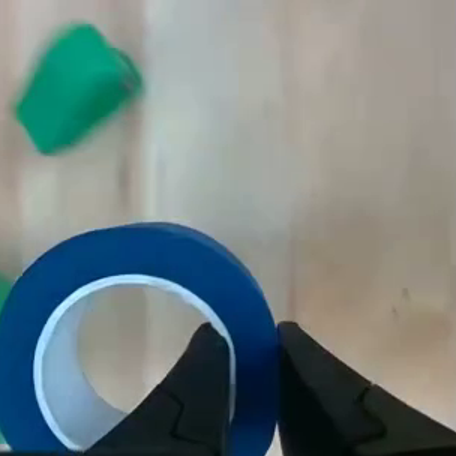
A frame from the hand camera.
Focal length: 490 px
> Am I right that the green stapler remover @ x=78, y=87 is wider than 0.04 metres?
no
